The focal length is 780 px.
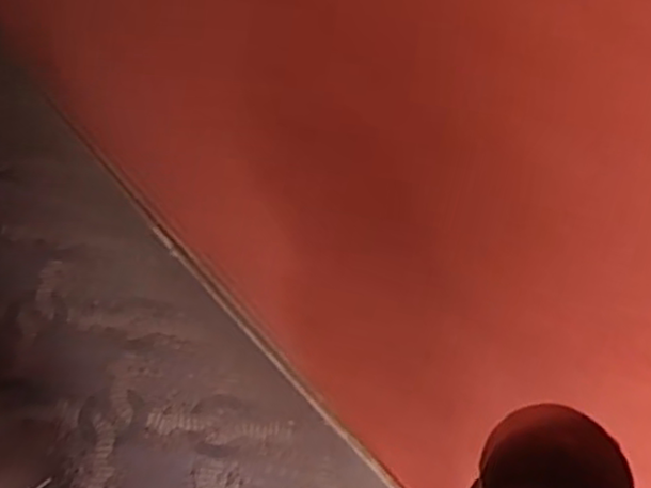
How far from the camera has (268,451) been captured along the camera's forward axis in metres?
2.01

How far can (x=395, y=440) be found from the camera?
2118mm

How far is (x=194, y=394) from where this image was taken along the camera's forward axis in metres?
2.08

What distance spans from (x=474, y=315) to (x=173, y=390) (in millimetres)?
803

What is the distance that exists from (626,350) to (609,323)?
0.165 ft

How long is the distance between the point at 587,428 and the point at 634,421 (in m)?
0.70

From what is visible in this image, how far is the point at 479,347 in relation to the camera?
6.433ft

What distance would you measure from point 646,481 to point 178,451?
1.22 meters

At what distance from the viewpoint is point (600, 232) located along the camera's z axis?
3.597ft

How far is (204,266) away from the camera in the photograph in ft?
7.88

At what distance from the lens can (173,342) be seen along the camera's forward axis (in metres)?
2.13

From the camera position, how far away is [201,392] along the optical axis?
2.08 m

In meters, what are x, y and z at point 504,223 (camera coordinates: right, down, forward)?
(0.439, -0.050, 1.918)

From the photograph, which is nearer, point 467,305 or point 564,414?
point 564,414

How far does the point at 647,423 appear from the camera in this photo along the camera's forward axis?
107.0cm

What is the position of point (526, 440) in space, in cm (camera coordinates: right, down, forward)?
(11.9, 11.6, 46.9)

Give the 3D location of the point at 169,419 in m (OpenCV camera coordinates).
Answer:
(-0.399, 0.446, 2.023)

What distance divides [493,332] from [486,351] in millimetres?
75

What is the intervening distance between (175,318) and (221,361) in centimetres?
18.5
